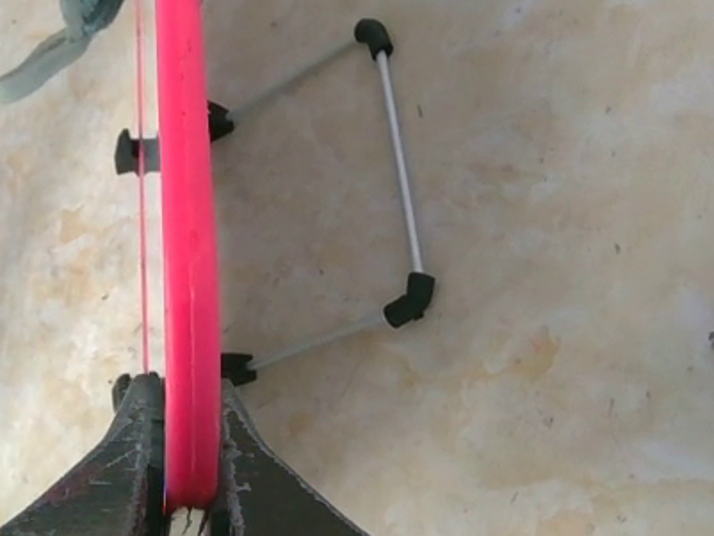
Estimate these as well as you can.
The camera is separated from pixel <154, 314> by 43.5cm.
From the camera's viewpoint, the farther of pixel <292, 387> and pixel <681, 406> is pixel <292, 387>.
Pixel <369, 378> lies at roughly 33.4cm from the camera.
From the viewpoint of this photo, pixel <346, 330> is 34.7cm away.
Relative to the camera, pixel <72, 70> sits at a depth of 57.8cm.
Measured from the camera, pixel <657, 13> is 30.4cm away.
